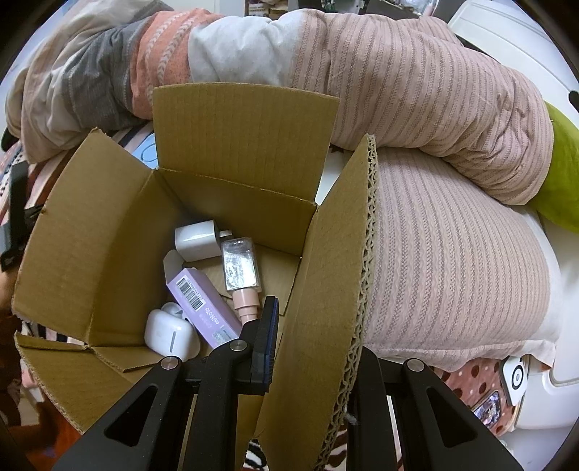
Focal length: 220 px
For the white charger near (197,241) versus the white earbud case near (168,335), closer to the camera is the white earbud case.
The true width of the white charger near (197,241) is 1.5 in.
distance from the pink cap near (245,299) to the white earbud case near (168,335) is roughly 3.3 in
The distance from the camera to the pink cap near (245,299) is 8.1 in.
